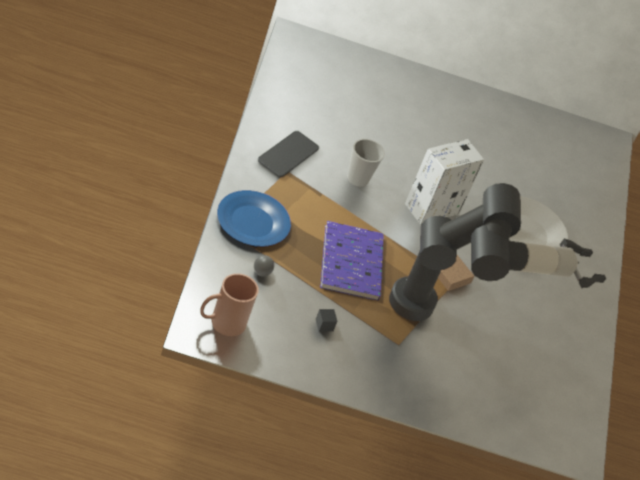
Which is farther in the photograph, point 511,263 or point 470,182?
point 470,182

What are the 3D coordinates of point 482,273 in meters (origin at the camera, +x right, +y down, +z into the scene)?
(0.309, 0.064, 3.241)

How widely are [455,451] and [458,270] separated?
935 millimetres

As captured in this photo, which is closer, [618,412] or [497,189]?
[497,189]

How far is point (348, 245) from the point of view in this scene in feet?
11.640

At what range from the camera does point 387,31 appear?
3.996 m

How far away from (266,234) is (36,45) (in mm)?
1737

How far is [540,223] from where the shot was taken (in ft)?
12.345

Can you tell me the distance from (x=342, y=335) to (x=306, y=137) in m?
0.549

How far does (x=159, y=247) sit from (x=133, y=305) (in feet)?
0.740

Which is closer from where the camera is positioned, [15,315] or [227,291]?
[227,291]

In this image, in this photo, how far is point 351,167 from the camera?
3.675 meters

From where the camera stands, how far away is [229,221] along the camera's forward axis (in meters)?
3.516

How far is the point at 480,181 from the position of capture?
12.511 feet

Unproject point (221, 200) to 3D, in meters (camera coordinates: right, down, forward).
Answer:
(-0.205, -0.082, 3.541)

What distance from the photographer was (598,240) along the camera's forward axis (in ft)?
12.404

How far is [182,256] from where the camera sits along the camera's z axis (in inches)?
180.50
